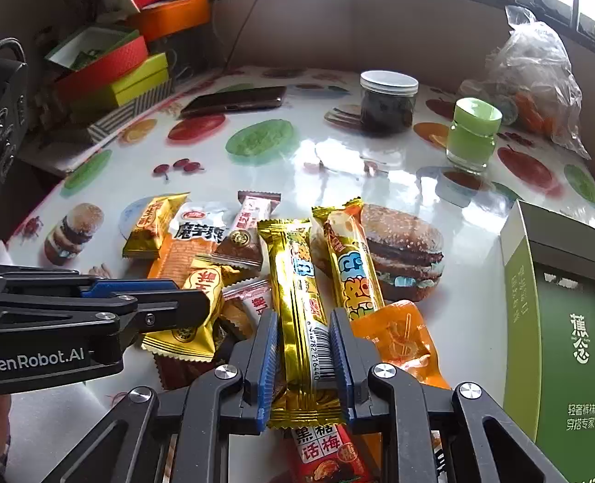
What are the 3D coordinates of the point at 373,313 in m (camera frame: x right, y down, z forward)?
(0.038, 0.036, 0.135)

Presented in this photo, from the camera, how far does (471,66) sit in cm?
38.5

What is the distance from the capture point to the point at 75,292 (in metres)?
0.115

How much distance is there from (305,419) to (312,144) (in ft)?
0.867

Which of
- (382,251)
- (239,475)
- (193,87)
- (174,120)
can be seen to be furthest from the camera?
(193,87)

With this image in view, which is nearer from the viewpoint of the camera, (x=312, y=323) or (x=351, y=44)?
(x=312, y=323)

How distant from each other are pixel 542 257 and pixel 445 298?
0.105 metres

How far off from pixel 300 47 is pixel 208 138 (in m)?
0.368

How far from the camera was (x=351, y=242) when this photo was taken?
16.6 cm

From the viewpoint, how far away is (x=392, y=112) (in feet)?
0.960

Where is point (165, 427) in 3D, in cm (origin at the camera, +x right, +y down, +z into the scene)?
(-3.7, 5.1, 6.0)

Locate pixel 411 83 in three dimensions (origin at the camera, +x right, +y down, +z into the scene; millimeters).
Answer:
(131, -183, 271)

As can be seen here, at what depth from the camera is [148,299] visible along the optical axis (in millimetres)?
107

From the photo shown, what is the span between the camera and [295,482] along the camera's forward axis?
9.4 centimetres

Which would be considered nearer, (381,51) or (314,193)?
(314,193)

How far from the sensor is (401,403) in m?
0.062

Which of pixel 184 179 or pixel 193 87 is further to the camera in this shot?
pixel 193 87

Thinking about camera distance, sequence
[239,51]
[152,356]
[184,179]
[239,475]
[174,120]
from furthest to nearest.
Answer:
[239,51] > [174,120] > [184,179] > [152,356] > [239,475]

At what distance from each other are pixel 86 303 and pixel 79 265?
18.5cm

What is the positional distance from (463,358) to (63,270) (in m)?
0.237

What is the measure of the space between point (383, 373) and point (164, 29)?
2.238ft

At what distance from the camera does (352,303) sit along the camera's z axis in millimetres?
142

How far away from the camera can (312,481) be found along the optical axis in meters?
0.093
